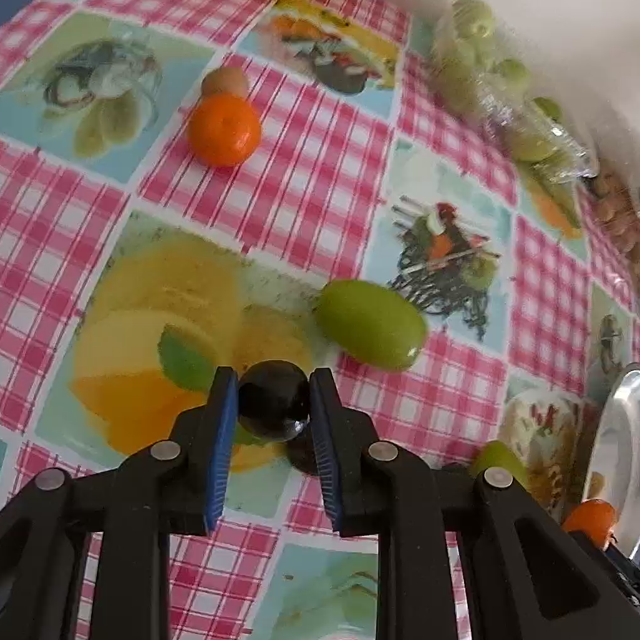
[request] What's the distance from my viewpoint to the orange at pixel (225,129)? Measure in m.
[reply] 0.169 metres
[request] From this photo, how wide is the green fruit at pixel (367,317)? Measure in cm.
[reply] 3.4 centimetres
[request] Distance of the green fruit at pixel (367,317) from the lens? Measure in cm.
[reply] 16.0 centimetres
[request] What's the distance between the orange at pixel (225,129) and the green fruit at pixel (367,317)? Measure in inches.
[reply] 4.2 inches
